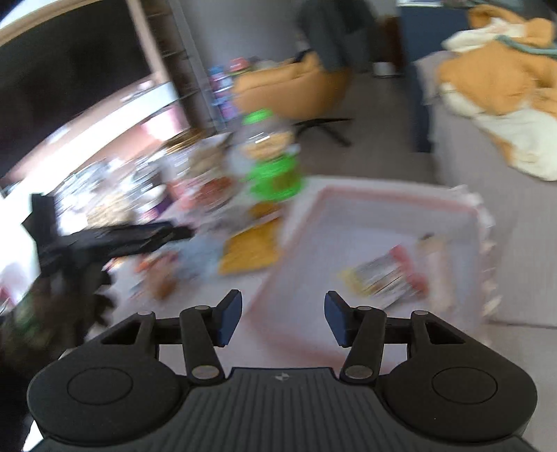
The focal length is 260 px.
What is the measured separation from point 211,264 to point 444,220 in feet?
1.03

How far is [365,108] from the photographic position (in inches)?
83.07

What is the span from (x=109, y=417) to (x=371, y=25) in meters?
1.58

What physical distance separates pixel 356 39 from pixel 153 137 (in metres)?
1.86

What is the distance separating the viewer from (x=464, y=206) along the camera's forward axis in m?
0.24

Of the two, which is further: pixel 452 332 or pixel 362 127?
pixel 362 127

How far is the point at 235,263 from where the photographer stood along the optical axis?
0.33 meters

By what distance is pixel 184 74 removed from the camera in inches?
83.07

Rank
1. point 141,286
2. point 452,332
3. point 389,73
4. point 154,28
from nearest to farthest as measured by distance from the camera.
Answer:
point 452,332 → point 141,286 → point 154,28 → point 389,73

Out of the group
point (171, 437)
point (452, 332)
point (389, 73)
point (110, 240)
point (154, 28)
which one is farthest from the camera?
point (389, 73)

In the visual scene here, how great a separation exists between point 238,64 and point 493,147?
3268 mm

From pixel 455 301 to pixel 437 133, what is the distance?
38.98 inches

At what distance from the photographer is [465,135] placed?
2.013 ft

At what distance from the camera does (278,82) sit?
1346mm

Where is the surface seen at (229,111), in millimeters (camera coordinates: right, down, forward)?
(-613, -1431, 2739)

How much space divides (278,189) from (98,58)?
2187 millimetres

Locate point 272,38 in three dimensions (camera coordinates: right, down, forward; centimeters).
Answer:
(-14.1, -297.5, 313.2)

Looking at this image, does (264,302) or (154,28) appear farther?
(154,28)

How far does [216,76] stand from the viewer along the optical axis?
2.61 m

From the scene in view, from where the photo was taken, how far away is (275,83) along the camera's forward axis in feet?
4.45

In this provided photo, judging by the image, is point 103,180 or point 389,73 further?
point 389,73

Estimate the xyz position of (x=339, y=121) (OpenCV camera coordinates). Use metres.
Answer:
(0.480, -0.937, 1.975)

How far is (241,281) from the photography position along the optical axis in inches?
13.02
